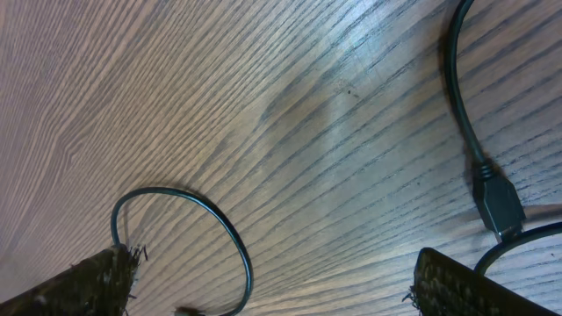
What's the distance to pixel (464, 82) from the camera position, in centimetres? 12.8 centimetres
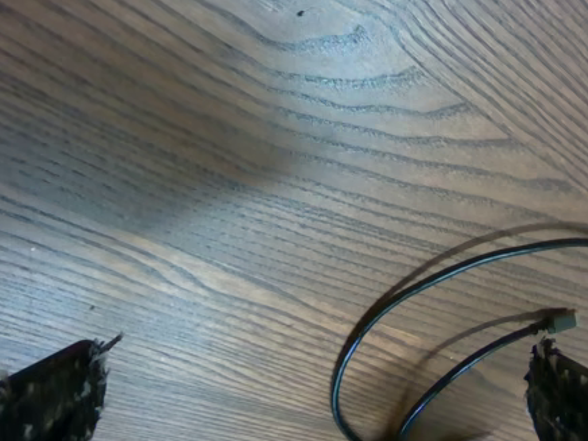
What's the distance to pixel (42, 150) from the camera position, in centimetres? 17.0 centimetres
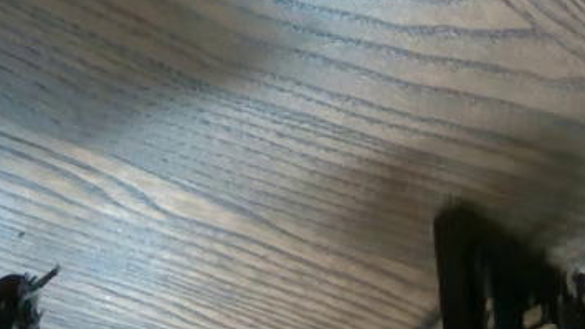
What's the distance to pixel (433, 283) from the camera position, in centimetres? 26.8 centimetres
